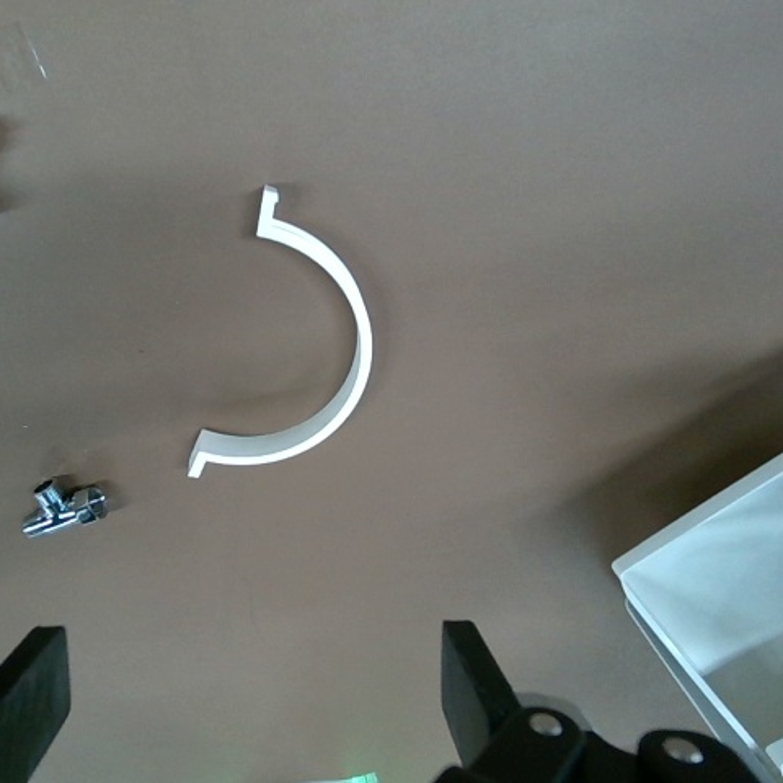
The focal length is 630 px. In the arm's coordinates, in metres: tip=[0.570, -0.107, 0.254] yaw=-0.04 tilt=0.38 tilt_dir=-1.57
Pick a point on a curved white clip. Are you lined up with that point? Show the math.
Curved white clip: at (216, 447)
Where the gripper would land: (273, 311)
Offset right in the picture ≈ -0.040 m
Offset up in the picture ≈ -0.089 m
Picture right, in the arm's axes = (cos(yaw), sin(yaw)) = (cos(-0.04), sin(-0.04)) = (0.999, -0.040)
Picture up, in the arm's axes = (-sin(yaw), cos(yaw)) = (0.040, 0.999)
Move = offset right × picture right + offset up × picture up = -0.040 × (0.999, -0.040) + (-0.089) × (0.040, 0.999) = (-0.044, -0.087) m
Target = tip + move = (0.570, -0.107) + (-0.044, -0.087) = (0.526, -0.194) m
Length of the move = √((-0.044)² + (-0.087)²) = 0.097 m
Lined up (within 0.02 m)? 0.097 ≥ 0.02, so no
